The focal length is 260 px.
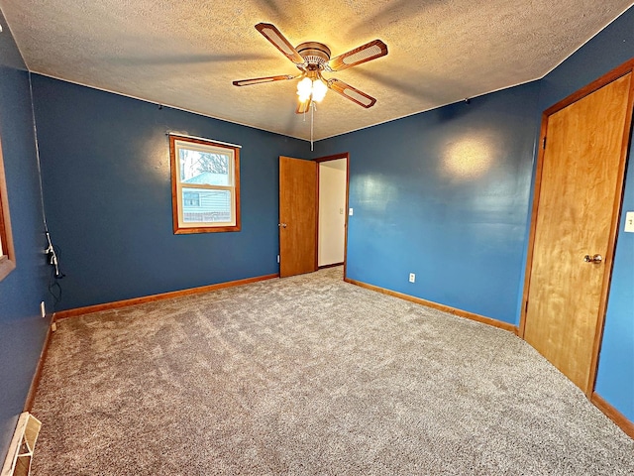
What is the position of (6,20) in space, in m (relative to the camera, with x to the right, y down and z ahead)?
(-2.00, -1.40, 1.67)

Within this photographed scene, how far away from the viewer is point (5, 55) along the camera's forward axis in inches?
64.1

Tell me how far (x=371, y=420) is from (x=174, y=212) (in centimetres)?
314

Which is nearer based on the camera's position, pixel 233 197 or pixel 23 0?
pixel 23 0

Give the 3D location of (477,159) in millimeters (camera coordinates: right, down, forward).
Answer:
(1715, -839, 2773)

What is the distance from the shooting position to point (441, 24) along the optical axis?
1.68m

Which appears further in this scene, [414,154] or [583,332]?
[414,154]

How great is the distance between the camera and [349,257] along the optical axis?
4.19 metres

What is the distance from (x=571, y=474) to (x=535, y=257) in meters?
1.68

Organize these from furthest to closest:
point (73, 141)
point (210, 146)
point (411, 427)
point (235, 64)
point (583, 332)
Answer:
point (210, 146) → point (73, 141) → point (235, 64) → point (583, 332) → point (411, 427)

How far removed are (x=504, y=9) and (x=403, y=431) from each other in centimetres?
249

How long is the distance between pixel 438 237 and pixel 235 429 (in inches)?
110

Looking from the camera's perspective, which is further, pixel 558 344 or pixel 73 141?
pixel 73 141

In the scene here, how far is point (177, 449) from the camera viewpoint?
1272 millimetres

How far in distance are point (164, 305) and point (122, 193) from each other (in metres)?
1.38

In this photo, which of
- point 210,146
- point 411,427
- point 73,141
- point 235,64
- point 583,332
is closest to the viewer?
point 411,427

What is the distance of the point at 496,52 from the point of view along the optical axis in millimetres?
1963

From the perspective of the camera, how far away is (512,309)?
263 cm

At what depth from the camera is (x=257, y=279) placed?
4.21m

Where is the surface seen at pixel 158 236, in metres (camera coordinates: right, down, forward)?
(-1.99, -0.02, 3.26)

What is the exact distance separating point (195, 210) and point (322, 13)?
2.77 m

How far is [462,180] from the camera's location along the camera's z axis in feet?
9.55

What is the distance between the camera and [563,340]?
1955 mm
